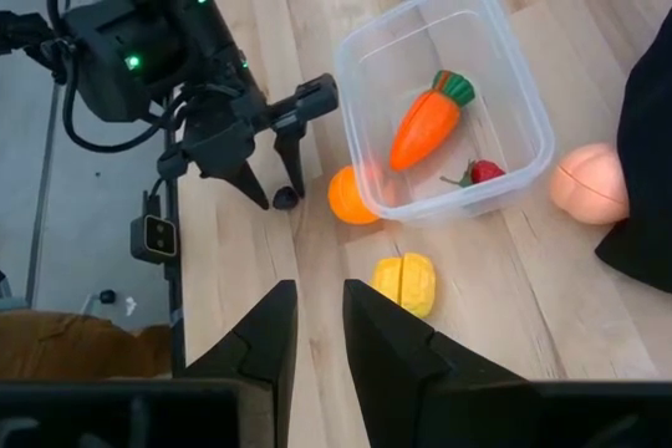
A vertical partition drawn in the image halfway between the carrot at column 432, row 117 and the peach-coloured ball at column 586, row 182 splits the picture in two. Which part holds the peach-coloured ball: left or right? right
Which way, left or right, should a helper shove the carrot, as seen by the camera, so the gap between it and the gripper grows? right
If grasping right here misses the peach-coloured ball, should the retry be further to the right or left in the camera view? right
